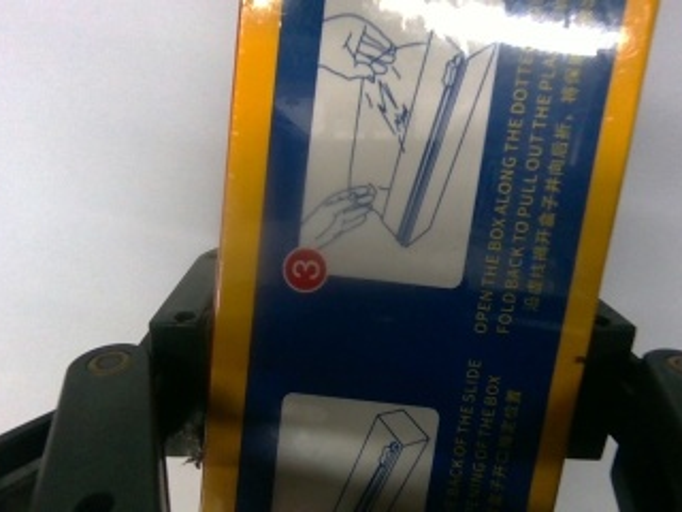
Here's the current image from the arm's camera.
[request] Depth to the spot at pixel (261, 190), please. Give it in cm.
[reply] approx. 6.6 centimeters
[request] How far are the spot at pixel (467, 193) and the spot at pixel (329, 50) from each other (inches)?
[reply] approx. 1.1 inches
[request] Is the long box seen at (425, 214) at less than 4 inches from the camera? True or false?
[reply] true
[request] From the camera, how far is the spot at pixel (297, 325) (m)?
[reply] approx. 0.069 meters
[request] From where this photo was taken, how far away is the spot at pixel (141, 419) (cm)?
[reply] approx. 5.8 centimeters
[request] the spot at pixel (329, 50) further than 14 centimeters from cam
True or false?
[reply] false
